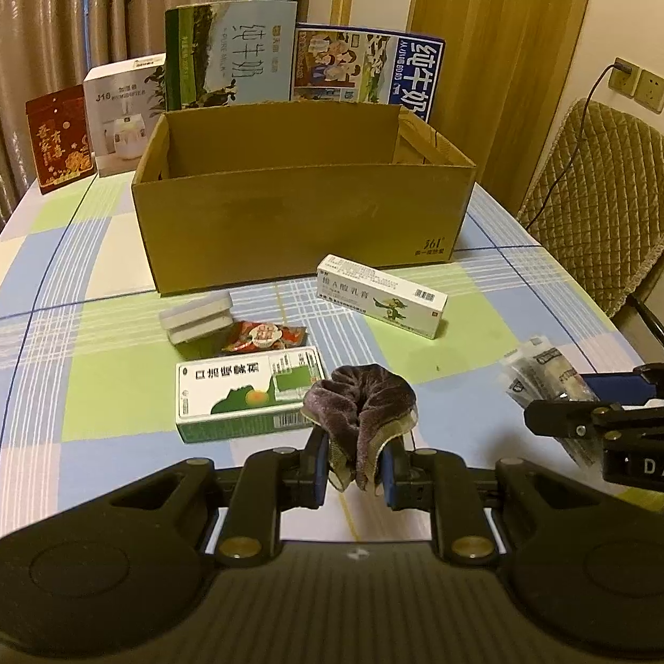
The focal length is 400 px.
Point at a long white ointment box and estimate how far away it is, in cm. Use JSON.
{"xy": [381, 295], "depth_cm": 36.2}
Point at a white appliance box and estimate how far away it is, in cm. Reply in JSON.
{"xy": [123, 115], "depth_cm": 46.0}
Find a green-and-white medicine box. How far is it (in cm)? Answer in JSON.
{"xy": [245, 391], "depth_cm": 27.4}
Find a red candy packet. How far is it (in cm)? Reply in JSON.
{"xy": [264, 336], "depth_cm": 33.0}
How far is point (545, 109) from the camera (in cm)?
85.6
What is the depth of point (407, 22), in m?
0.604
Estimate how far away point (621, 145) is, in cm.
67.7
